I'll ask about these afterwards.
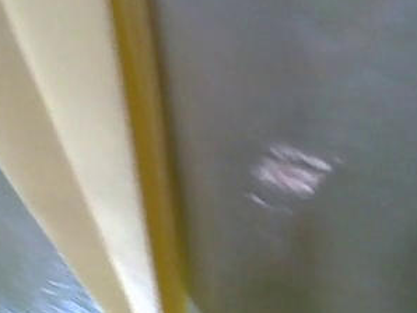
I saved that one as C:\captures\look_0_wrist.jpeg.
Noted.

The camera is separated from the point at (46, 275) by 4.9 inches.
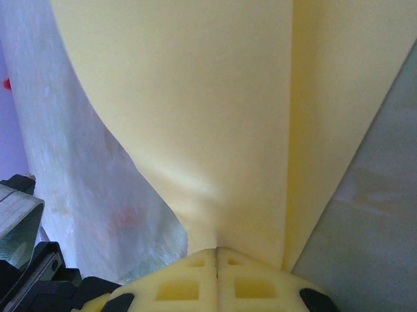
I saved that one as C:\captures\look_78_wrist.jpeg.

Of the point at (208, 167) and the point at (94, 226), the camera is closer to the point at (208, 167).
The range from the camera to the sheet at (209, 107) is 3.3 inches.
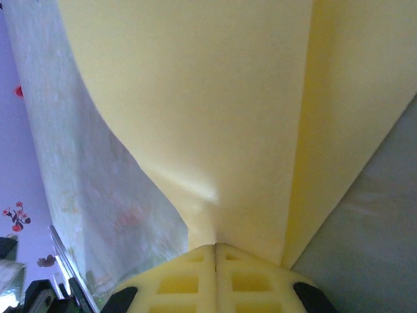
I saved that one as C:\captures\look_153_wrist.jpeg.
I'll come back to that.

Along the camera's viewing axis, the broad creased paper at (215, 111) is 3.2 inches out.
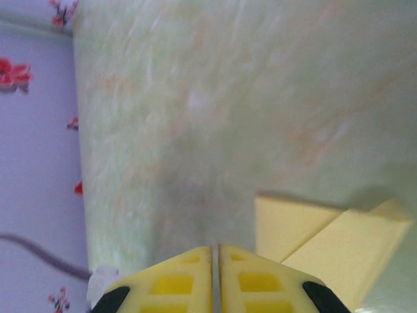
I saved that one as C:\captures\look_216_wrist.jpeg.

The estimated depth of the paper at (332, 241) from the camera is 5.3 inches.
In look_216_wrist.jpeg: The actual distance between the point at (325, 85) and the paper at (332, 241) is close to 3.3 inches.
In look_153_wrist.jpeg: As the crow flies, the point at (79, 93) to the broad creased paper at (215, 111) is 6.3 inches.
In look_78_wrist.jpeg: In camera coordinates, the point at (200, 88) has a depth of 3.3 inches.
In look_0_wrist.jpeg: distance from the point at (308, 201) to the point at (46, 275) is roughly 3.0 inches
